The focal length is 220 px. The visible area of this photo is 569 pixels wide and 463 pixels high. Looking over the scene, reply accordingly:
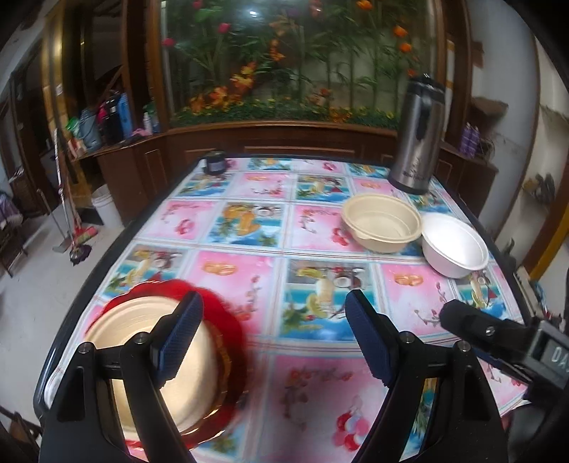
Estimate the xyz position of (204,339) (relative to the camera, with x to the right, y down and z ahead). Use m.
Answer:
(-0.056, 0.086, 0.157)

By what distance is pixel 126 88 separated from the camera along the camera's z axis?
1005 mm

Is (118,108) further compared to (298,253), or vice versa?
(118,108)

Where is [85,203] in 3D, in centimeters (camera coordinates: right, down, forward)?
(-184.3, -29.7, 155.2)

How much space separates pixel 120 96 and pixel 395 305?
1943 mm

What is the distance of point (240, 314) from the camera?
0.260 metres

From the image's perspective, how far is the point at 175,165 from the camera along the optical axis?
1.391 metres

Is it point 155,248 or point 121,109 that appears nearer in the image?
point 155,248

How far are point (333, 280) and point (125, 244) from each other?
1.267 feet

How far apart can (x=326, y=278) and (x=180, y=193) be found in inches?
15.89

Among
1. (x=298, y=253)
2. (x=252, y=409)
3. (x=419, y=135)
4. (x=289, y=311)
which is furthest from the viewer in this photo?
(x=419, y=135)

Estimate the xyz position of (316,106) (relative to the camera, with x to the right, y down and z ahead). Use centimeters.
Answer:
(25.7, -76.4, 114.6)

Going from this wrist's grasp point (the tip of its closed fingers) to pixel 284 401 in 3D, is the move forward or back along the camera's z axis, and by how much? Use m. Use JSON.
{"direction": "forward", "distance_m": 0.044}

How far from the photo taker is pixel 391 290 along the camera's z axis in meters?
0.274

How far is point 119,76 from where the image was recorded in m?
1.111

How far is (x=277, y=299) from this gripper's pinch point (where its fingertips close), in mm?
155

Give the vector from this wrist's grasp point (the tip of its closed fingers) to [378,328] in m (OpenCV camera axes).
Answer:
(0.044, 0.005, -0.052)

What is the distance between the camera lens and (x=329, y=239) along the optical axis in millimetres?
362

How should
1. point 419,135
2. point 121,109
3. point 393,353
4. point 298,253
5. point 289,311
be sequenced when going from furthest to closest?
1. point 121,109
2. point 419,135
3. point 298,253
4. point 289,311
5. point 393,353

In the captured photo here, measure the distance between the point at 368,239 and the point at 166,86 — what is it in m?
1.509

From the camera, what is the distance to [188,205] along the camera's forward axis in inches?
18.03

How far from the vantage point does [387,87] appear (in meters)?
1.006

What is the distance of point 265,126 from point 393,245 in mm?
1122

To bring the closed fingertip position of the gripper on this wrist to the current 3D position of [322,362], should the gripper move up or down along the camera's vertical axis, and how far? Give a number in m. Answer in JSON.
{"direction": "down", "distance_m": 0.107}

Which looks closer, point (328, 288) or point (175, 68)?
point (328, 288)

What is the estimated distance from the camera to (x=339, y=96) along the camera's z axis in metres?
1.097

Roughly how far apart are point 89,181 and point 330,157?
208.5cm
